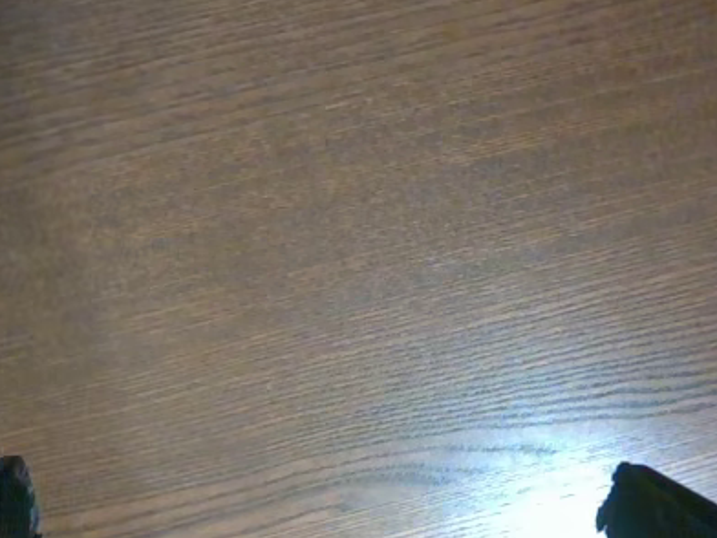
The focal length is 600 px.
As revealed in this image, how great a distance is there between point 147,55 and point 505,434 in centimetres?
22.4

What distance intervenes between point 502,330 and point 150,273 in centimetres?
15.3

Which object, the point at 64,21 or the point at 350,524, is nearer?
the point at 64,21

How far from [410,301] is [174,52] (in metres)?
0.144

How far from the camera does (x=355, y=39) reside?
0.815 feet

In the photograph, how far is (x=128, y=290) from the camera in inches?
9.69

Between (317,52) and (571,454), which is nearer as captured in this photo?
(317,52)

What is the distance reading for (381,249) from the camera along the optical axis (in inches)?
10.06

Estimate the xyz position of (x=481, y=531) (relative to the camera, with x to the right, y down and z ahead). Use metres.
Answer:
(0.055, 0.118, 0.268)

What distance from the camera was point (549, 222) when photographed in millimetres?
262

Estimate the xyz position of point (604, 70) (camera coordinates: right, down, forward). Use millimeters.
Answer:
(104, -85, 259)

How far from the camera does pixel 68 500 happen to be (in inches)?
9.84

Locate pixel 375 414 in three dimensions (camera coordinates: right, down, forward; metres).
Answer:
(0.007, 0.064, 0.260)

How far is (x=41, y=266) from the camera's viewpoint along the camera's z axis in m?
0.242

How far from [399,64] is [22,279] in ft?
0.600

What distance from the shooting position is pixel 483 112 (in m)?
0.256

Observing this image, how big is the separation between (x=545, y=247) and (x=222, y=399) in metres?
0.155

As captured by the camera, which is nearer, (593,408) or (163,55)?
(163,55)

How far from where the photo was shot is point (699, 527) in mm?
76

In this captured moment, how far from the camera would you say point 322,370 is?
0.257 meters

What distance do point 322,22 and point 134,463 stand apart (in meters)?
0.205
